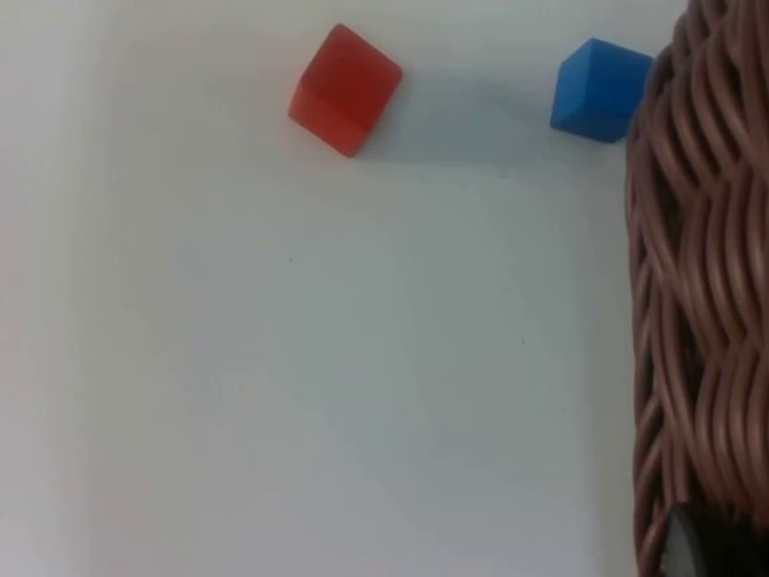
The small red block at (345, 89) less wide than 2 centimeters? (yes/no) no
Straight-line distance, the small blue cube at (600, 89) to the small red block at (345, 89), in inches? 4.1 inches
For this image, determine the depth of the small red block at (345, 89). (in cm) 29.1 centimeters
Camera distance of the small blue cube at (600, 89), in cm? 32.7 centimeters
